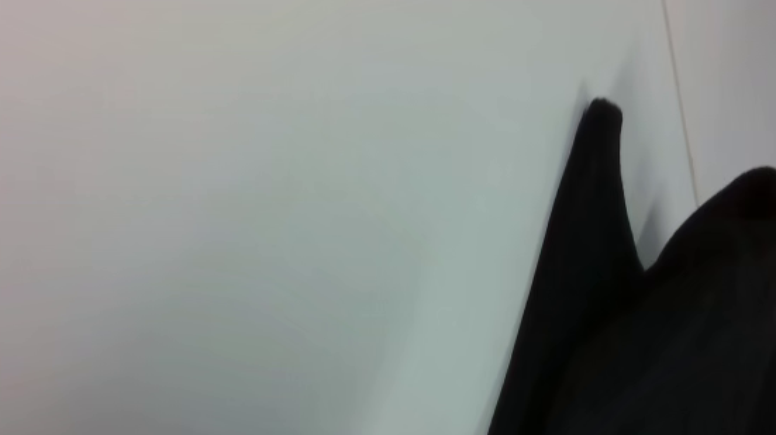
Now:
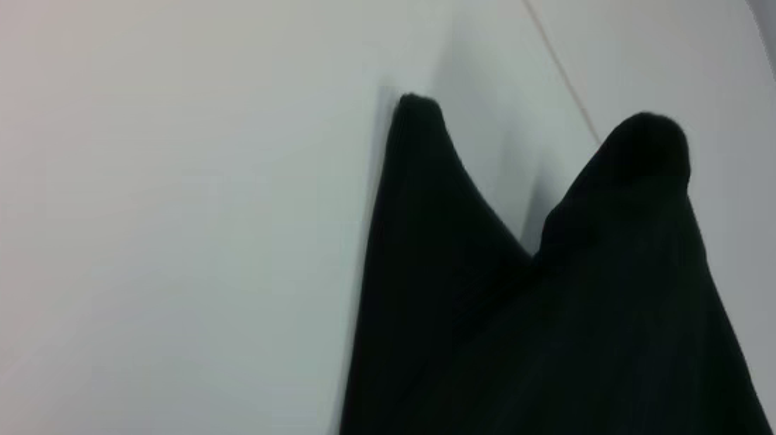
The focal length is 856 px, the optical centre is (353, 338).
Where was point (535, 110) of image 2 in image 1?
[663, 146]
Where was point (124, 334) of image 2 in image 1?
[422, 209]
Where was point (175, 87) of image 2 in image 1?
[477, 37]
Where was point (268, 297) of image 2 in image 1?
[493, 221]
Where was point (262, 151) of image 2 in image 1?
[510, 106]
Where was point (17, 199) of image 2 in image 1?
[392, 85]
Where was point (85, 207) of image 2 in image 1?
[421, 106]
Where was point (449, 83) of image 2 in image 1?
[618, 101]
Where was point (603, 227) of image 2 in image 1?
[722, 250]
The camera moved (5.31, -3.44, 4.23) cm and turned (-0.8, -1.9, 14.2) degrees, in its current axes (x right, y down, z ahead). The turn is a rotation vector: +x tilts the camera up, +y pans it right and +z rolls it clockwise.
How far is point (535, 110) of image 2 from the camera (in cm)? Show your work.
In image 1: (663, 146)
Lens distortion: small
Without the rotation = (663, 146) rotated by (0.8, 1.9, -14.2) degrees = (637, 56)
Disparity in x = 637 - 535 = 102 px
Pixels from centre = 637 - 353 = 284 px
Depth = (focal length · move right - pixels from centre · move ahead) / disparity = (856 · 5.31 - 284 · 4.23) / 102 = (4545.36 - 1201.32) / 102 = 3344.04 / 102 = 32.8 cm
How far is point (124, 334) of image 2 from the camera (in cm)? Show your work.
In image 1: (422, 209)
Lens distortion: small
Without the rotation = (422, 209) rotated by (0.8, 1.9, -14.2) degrees = (415, 180)
Disparity in x = 415 - 124 = 291 px
Pixels from centre = 415 - 353 = 62 px
Depth = (focal length · move right - pixels from centre · move ahead) / disparity = (856 · 5.31 - 62 · 4.23) / 291 = (4545.36 - 262.26) / 291 = 4283.1 / 291 = 14.7 cm
